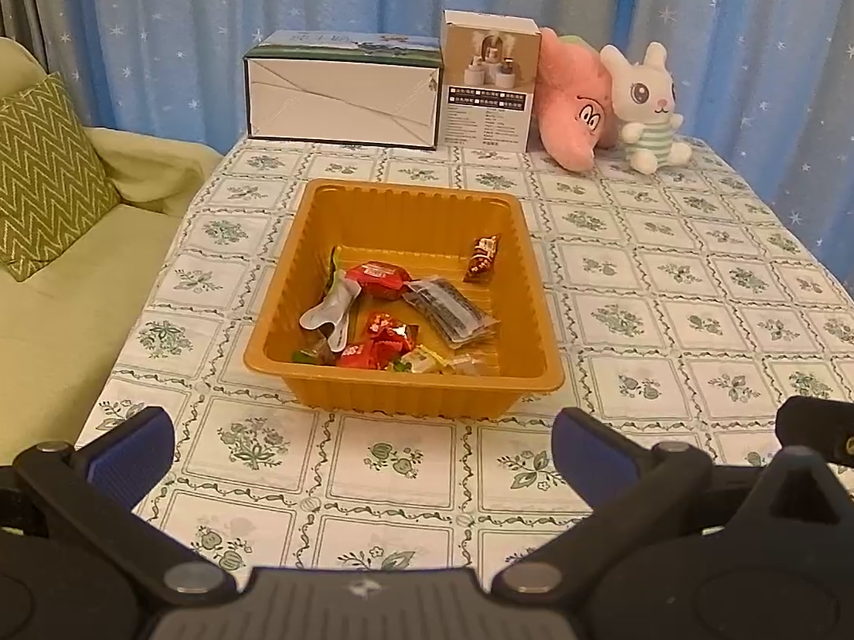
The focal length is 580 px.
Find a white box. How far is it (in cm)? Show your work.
Pixel: (311, 85)
Endpoints: (246, 81), (438, 93)
Size in the image = sqrt((438 - 246)^2 + (93 - 81)^2) = 192 px
Real size ≈ 26.7 cm
Distance = focal length * real size / size in the image = 580 * 26.7 / 192 = 80.7 cm
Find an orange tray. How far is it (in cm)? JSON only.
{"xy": [427, 232], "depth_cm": 58.3}
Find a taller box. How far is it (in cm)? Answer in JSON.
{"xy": [488, 50], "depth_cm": 73.5}
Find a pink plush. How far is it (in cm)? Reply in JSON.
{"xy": [573, 113], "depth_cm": 76.5}
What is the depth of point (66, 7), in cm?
122.4
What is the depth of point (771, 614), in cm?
4.4
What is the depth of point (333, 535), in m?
0.337
